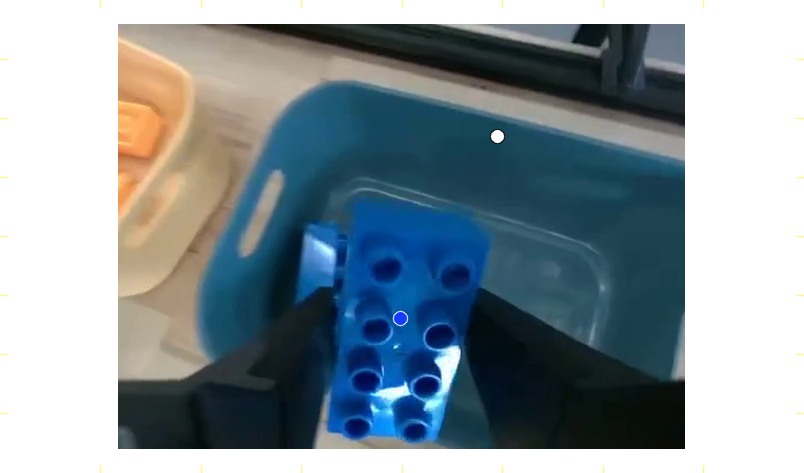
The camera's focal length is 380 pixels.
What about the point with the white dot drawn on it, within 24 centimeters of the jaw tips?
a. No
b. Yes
b
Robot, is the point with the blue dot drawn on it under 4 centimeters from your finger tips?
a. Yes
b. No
a
